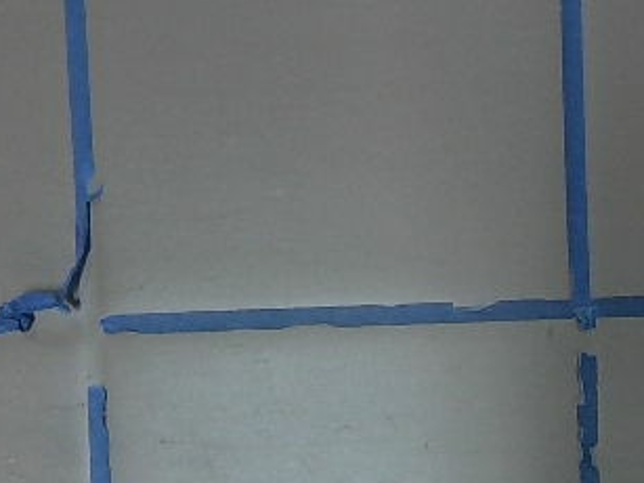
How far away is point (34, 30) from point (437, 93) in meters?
0.199

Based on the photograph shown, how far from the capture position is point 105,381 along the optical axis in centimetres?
49.4

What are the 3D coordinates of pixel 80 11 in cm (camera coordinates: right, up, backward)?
(-11.5, 11.0, -50.6)

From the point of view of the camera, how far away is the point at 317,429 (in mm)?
476

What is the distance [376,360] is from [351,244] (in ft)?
0.189

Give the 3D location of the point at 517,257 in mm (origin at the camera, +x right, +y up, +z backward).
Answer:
(94, -7, -465)

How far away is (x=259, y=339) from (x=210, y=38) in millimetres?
147

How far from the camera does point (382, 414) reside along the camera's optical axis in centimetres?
47.1

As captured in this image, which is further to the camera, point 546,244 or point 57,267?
point 57,267

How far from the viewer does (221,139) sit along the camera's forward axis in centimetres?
49.2

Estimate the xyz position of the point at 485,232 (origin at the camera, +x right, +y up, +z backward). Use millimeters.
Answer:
(79, 5, -469)

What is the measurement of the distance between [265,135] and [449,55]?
97mm

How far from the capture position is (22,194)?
0.506m

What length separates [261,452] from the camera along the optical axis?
1.575ft

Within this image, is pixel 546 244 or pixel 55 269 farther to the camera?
pixel 55 269

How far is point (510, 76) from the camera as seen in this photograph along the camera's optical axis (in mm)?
471

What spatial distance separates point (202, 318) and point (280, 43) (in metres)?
0.139

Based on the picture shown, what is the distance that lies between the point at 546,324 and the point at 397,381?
0.255 ft

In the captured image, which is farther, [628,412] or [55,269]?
[55,269]

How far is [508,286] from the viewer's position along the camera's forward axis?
1.526 ft

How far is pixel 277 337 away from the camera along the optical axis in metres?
0.482
